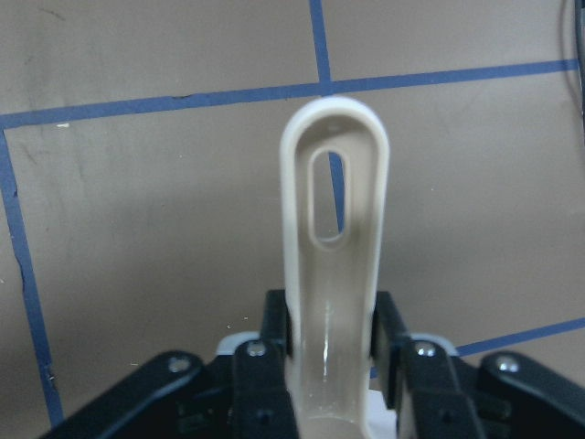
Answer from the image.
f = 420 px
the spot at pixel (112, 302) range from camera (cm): 30.6
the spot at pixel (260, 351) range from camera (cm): 10.7
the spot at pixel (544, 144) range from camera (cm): 36.8
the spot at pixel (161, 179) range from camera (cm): 31.0
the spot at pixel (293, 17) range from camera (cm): 32.6
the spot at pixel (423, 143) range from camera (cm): 34.7
